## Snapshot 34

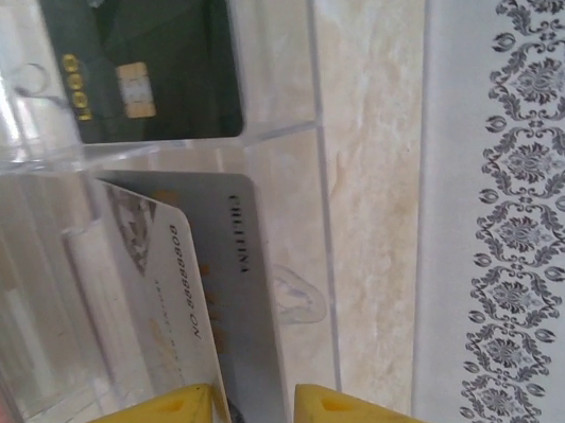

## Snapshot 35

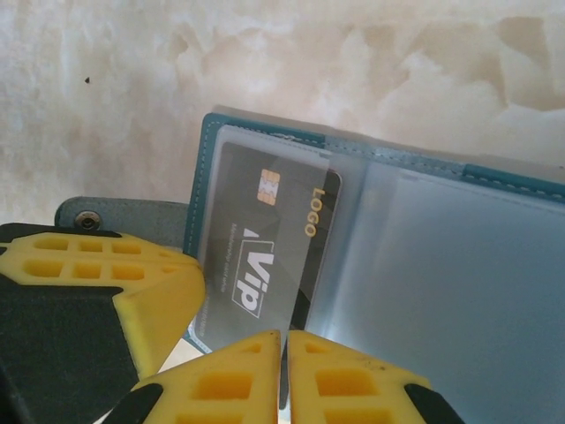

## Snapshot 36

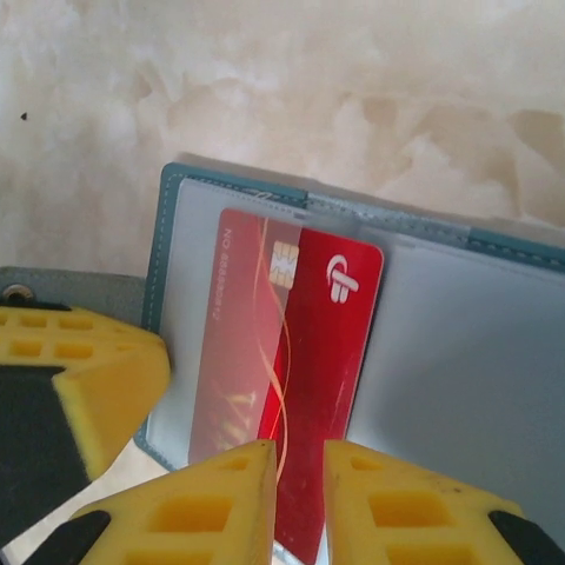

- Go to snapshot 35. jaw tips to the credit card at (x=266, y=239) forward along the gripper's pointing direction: 3.6 cm
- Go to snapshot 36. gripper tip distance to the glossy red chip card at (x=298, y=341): 3.3 cm
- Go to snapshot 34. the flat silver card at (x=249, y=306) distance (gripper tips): 2.2 cm
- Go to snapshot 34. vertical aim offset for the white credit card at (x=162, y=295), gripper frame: up: 1.5 cm
